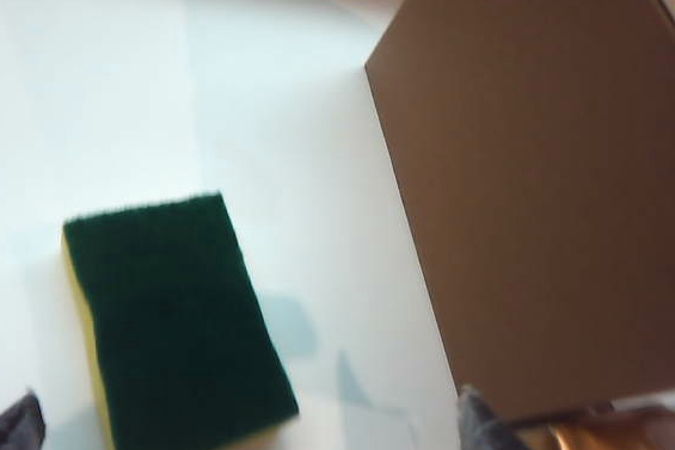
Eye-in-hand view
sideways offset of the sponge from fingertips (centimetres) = 3.5 left
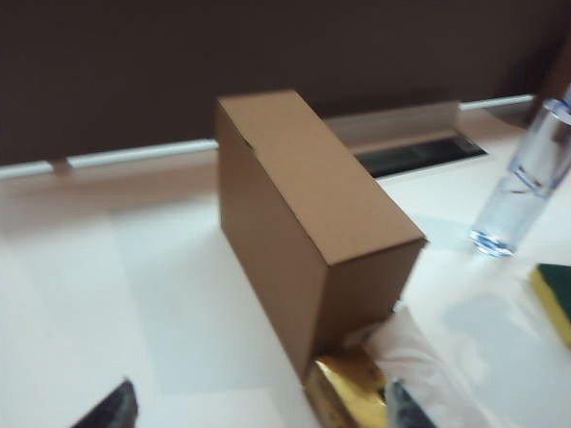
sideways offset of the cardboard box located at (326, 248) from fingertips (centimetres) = 2.4 right
